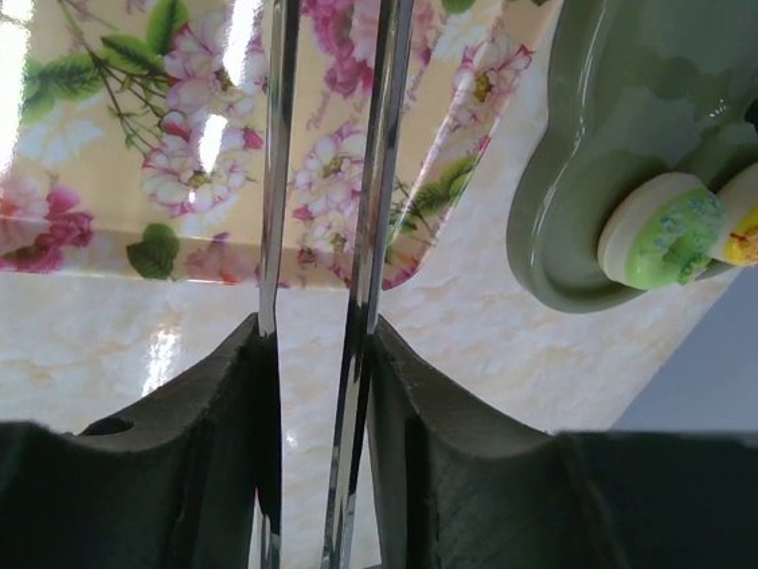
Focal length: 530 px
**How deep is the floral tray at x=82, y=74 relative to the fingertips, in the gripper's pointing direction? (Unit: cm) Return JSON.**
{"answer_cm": 6.0}

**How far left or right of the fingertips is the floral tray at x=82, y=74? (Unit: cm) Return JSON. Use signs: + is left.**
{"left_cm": 6.9}

